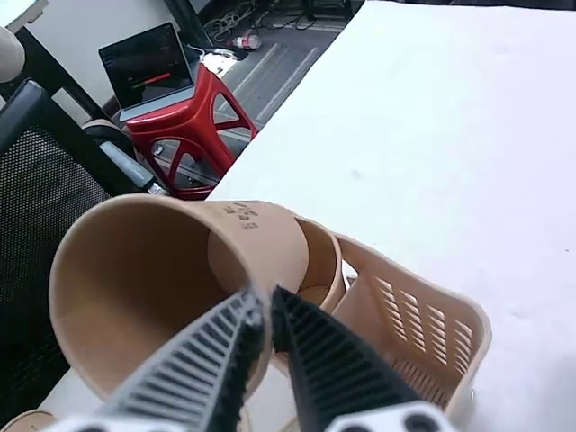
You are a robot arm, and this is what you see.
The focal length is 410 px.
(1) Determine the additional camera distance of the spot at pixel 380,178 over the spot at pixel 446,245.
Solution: 5.2 centimetres
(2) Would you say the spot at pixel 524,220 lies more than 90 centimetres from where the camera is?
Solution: nope
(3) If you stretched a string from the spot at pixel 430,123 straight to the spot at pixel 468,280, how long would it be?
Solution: 16.6 centimetres
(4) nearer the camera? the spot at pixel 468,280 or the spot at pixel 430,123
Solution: the spot at pixel 468,280
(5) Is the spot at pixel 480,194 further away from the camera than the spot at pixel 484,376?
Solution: yep
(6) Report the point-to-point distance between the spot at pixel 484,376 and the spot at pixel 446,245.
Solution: 10.5 centimetres
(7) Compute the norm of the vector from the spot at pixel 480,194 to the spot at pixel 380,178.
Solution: 8.9 centimetres
